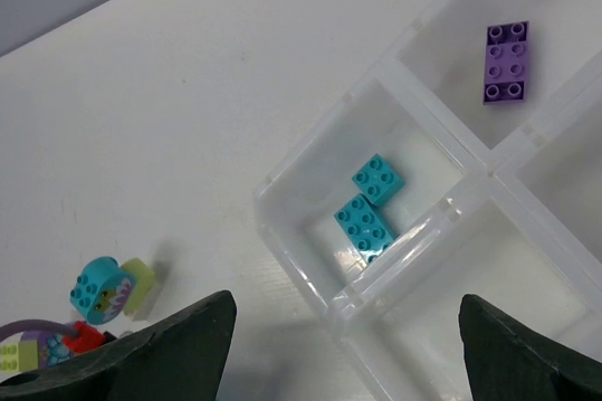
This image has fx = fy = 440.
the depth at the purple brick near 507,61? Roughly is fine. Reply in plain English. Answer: The z-distance from the camera to the purple brick near 507,61 is 331 mm.
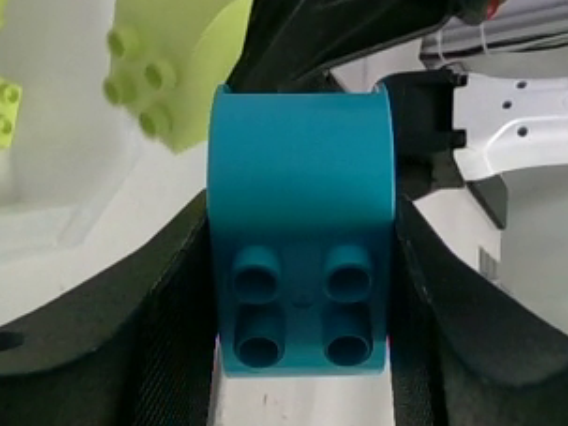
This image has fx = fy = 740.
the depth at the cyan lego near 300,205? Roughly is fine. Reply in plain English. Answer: The z-distance from the camera to the cyan lego near 300,205 is 121 mm.
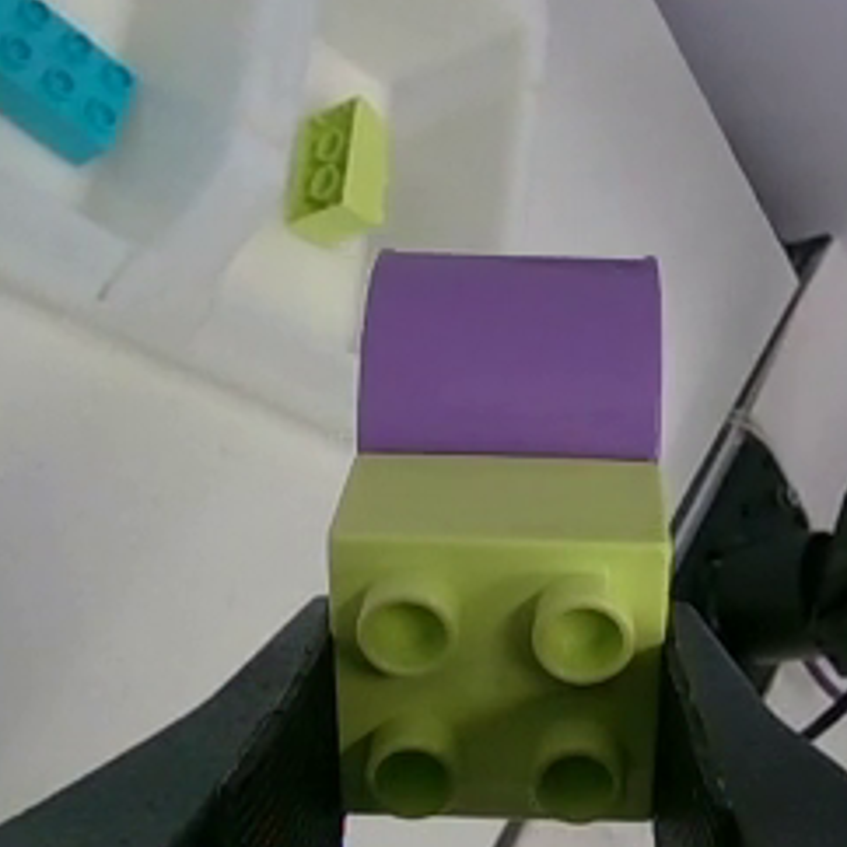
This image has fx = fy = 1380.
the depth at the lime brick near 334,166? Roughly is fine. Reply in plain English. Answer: The z-distance from the camera to the lime brick near 334,166 is 517 mm.
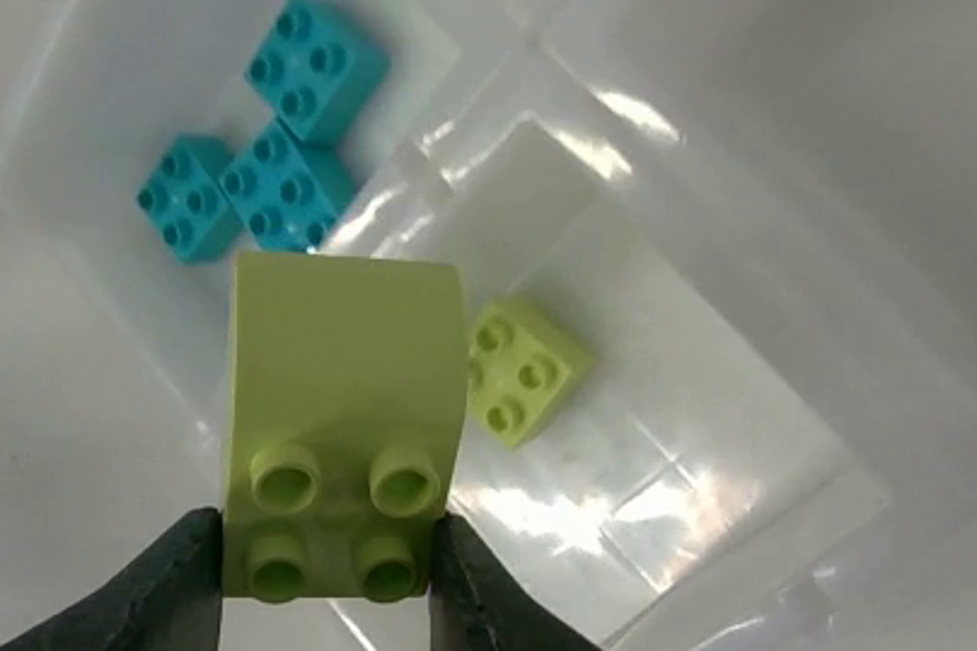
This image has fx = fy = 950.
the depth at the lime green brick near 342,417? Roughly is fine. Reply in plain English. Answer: The z-distance from the camera to the lime green brick near 342,417 is 120 mm.
